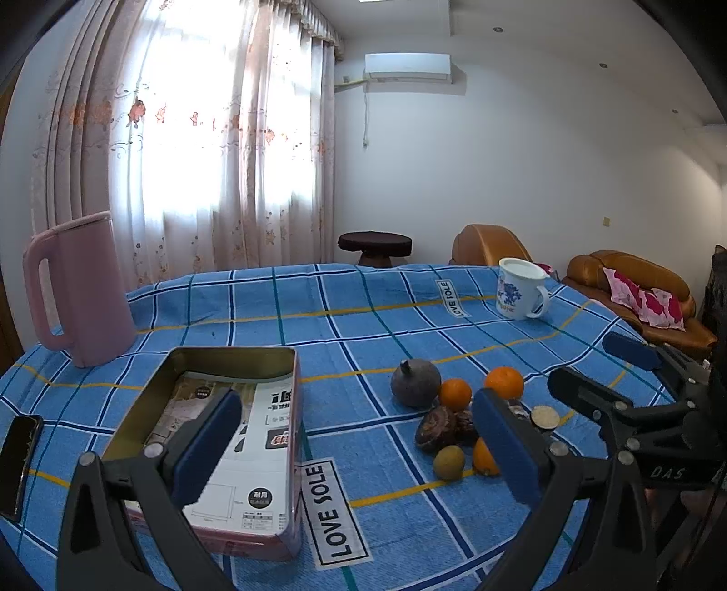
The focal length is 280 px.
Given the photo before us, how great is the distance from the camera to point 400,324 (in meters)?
0.43

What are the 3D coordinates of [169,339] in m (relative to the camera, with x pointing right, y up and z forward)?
(-0.286, -0.043, 0.357)

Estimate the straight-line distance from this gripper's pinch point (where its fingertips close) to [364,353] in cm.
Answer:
22.7

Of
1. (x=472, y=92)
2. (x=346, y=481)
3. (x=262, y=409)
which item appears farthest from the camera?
(x=472, y=92)

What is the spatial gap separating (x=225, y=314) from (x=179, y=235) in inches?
36.32

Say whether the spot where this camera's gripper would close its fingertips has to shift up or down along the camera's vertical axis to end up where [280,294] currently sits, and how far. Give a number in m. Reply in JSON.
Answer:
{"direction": "up", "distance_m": 0.063}

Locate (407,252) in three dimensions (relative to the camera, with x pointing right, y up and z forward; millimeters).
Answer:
(418, 467, 2170)

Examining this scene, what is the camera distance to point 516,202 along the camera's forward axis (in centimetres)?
211.1

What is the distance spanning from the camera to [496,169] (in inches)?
80.77

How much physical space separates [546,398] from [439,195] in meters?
2.41

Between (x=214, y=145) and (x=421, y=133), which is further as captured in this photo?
(x=421, y=133)

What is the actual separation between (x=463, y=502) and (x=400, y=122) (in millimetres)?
2745

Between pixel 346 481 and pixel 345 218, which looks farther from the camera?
pixel 345 218

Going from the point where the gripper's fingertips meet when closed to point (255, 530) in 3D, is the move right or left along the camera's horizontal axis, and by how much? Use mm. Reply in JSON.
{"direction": "left", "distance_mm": 68}

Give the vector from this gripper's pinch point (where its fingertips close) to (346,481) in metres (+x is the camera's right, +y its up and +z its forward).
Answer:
(-0.007, -0.096, 0.055)

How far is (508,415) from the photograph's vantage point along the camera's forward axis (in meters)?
0.08

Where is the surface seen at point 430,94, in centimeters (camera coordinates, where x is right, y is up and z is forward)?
(69.4, 200.7, 192.6)

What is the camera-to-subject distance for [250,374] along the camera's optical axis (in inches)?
11.39

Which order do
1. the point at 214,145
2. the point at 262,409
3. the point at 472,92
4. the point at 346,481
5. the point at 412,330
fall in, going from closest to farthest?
the point at 346,481, the point at 262,409, the point at 412,330, the point at 214,145, the point at 472,92

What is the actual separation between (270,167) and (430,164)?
1.46m

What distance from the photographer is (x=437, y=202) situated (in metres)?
2.34

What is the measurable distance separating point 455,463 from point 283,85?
2141 mm

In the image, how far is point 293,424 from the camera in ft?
0.63

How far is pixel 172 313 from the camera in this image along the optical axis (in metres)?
0.40

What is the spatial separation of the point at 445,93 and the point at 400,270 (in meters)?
2.48

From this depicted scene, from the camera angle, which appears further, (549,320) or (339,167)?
(339,167)

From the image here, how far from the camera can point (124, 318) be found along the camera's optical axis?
32.5 centimetres
